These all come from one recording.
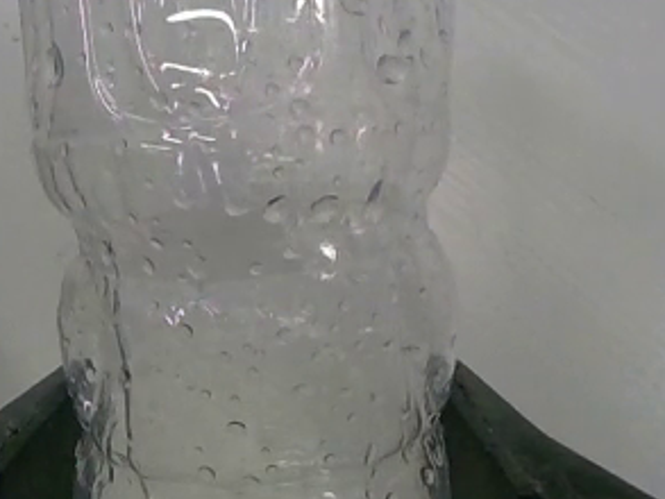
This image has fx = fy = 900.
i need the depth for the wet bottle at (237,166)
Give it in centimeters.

11.1

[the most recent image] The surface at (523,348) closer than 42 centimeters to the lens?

Yes

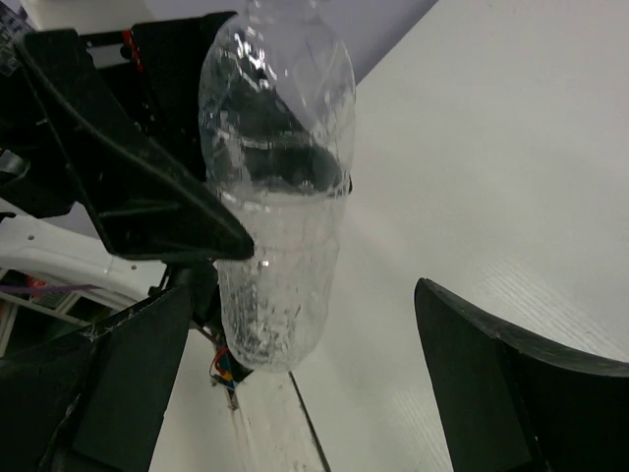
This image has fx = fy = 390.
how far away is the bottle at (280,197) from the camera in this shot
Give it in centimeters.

15.4

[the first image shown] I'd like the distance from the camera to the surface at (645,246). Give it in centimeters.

26.4

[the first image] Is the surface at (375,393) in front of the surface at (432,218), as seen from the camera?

Yes

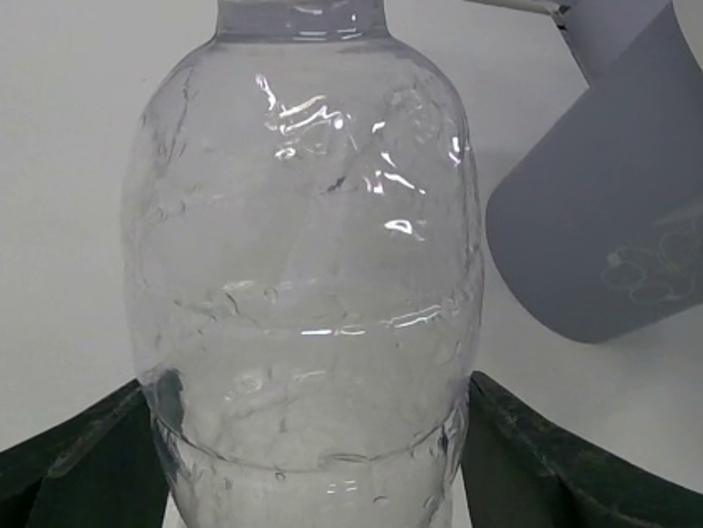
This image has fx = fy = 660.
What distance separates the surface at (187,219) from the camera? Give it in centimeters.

12.2

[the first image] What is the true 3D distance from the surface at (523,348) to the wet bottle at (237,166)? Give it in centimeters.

17.7

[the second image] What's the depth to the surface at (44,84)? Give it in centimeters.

14.9

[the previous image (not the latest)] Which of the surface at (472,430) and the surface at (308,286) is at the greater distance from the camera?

surface at (308,286)

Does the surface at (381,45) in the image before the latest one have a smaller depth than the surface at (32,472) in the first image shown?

No

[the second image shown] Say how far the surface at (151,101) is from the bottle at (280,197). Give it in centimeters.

10.1

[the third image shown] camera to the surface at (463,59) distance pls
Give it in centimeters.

74.9

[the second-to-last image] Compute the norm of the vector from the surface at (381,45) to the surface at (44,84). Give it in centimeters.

69.3

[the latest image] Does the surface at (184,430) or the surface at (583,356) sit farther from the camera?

surface at (583,356)

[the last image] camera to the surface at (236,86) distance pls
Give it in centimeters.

11.8

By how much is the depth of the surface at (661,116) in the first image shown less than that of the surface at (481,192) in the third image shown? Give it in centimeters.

38.3

